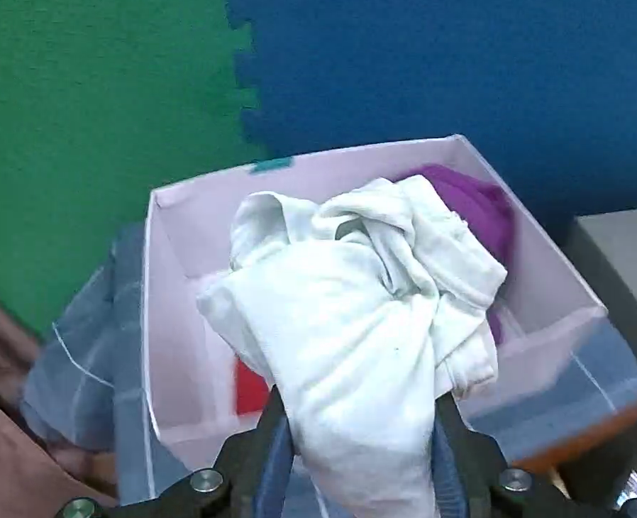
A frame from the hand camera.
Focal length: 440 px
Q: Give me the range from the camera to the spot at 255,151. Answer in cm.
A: I'd estimate 52.4 centimeters.
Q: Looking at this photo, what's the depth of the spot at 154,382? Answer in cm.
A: 24.7 centimeters from the camera.
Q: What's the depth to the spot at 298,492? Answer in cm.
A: The spot at 298,492 sits about 28.6 centimeters away.
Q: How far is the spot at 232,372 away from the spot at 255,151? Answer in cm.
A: Approximately 27.6 centimeters.
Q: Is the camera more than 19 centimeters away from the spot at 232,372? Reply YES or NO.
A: YES
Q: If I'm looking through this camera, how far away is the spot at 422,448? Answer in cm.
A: The depth is 10.4 centimeters.
